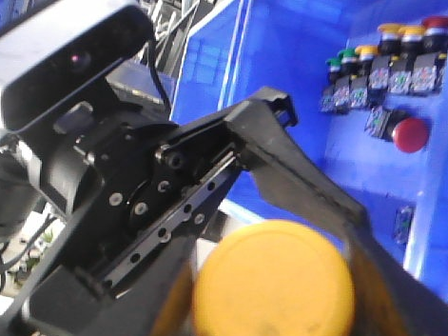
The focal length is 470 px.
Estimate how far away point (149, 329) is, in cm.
7.5
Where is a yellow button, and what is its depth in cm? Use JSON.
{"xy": [274, 296], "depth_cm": 10.5}
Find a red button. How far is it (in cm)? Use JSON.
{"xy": [411, 132], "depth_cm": 49.1}
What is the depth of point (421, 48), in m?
0.498
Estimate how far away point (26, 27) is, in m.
0.175
